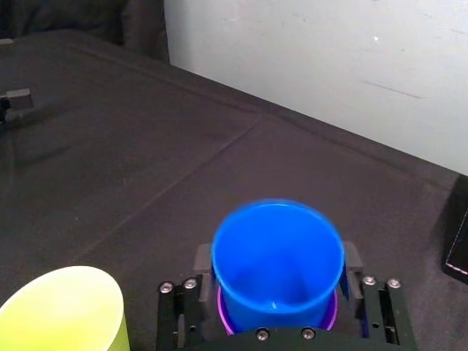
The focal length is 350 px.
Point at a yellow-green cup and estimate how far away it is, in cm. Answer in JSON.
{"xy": [69, 310], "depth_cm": 20.4}
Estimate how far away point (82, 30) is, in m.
0.80
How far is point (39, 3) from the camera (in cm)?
71.9
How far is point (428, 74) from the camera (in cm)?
61.7
